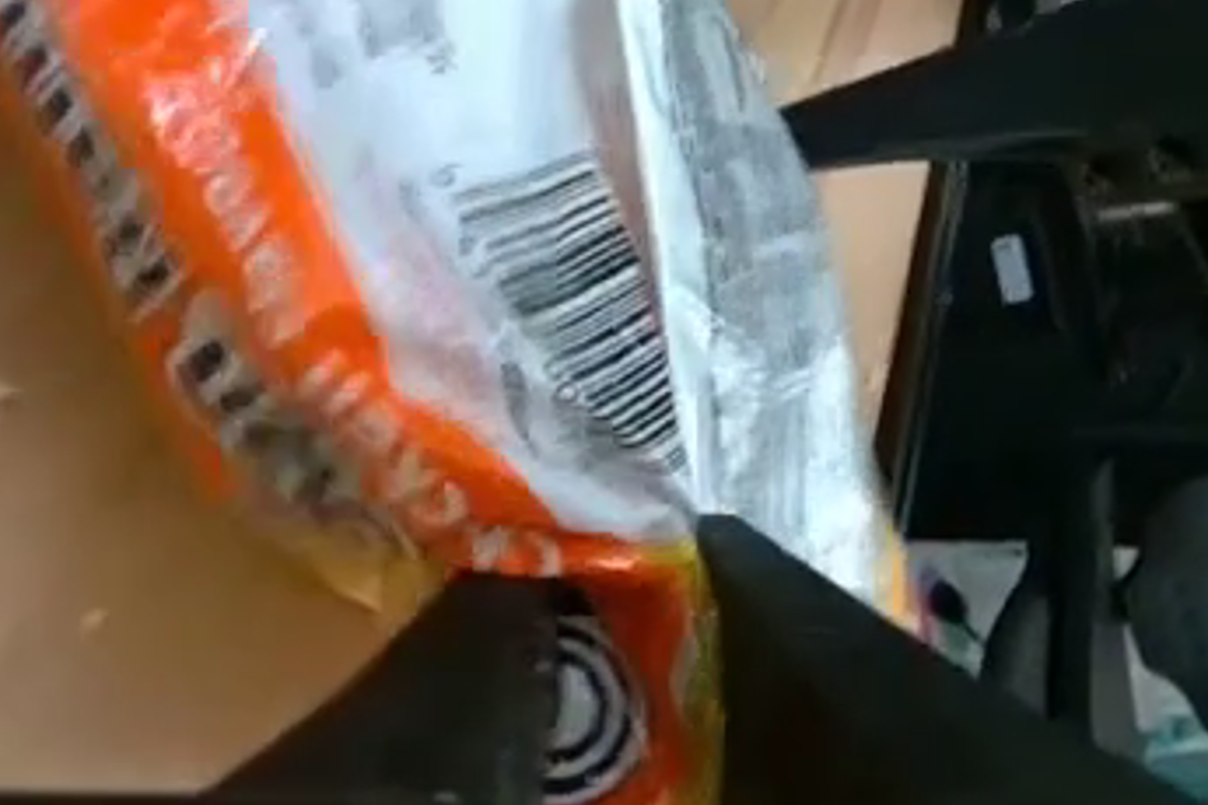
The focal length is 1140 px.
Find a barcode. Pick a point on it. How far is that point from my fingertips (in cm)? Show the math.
Where the fingertips would meet: at (615, 559), depth ~ 11.0 cm
Barcode: at (544, 222), depth ~ 10.9 cm
Forward = object depth - fingertip depth = 10.9 - 11.0 = -0.1 cm
Right of the fingertips ~ -0.7 cm
Down from the fingertips ~ -3.2 cm
Straight-line distance = sqrt(forward**2 + right**2 + down**2) = sqrt((-0.1)**2 + (-0.7)**2 + (-3.2)**2) = 3.3 cm
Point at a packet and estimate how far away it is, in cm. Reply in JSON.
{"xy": [418, 162], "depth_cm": 10.4}
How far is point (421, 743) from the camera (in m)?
0.063
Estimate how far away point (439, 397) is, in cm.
10.0
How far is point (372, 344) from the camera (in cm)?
10.0
